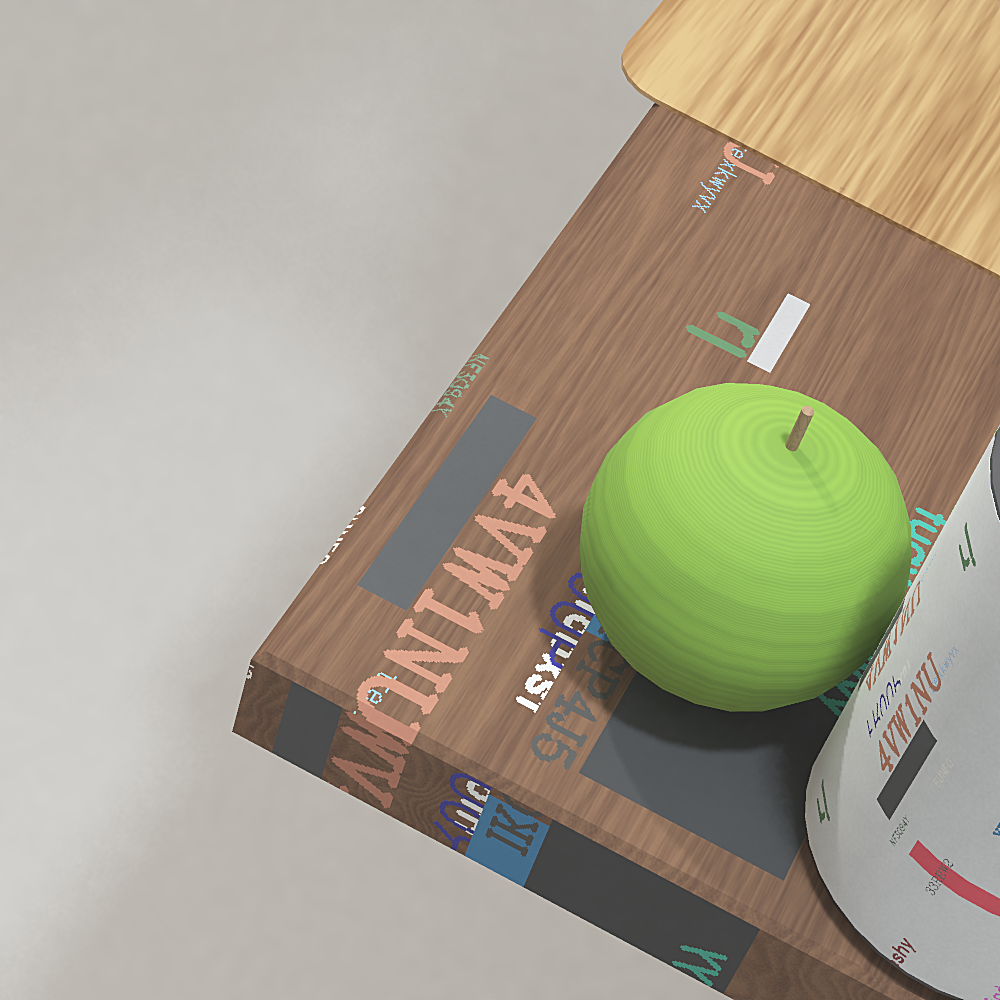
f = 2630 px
1. For my depth test, please say which of the spot at pixel <916, 550> and the spot at pixel <886, 88> is the farther object.
1: the spot at pixel <886, 88>
2: the spot at pixel <916, 550>
1
2. I'm wondering how far the spot at pixel <233, 969> is from the spot at pixel <916, 550>.
1: 158 centimetres
2: 76 centimetres
3: 36 centimetres
2
3. Find the distance between the spot at pixel <658, 484> and the camera.
1: 27 centimetres
2: 50 centimetres
3: 92 centimetres
2
4. The spot at pixel <929, 986> is how far from the camera?
1: 50 centimetres
2: 79 centimetres
1
